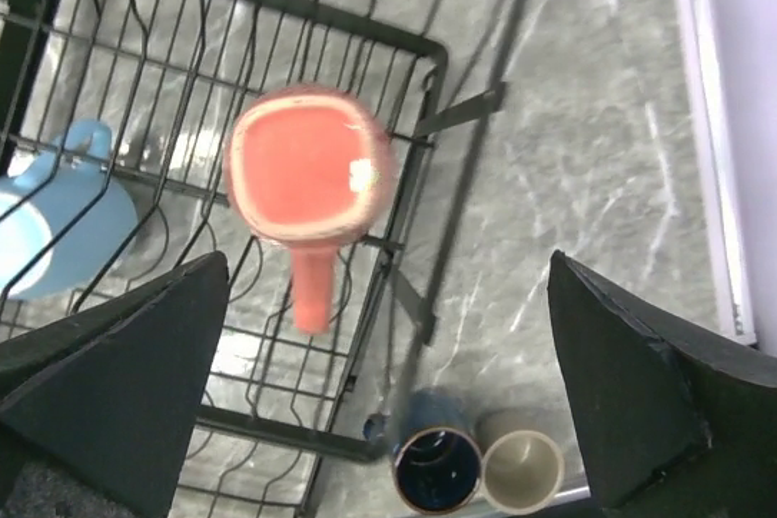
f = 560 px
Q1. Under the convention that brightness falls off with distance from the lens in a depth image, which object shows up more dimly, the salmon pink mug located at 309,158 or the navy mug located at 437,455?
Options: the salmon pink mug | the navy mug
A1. the navy mug

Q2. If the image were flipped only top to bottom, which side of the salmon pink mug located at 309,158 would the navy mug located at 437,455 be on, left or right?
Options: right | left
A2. right

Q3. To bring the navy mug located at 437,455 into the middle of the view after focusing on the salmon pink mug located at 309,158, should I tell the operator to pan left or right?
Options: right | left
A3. right

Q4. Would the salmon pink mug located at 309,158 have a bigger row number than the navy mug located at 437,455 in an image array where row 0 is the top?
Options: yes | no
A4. no

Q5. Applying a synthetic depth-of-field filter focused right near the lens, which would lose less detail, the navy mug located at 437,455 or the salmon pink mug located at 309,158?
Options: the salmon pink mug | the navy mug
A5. the salmon pink mug

